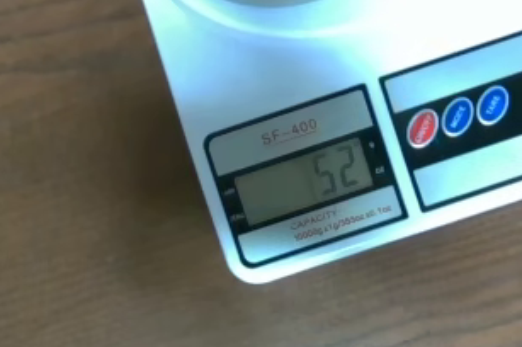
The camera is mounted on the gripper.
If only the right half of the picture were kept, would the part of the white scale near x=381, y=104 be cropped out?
no
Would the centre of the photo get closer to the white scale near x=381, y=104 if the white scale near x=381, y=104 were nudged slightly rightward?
no
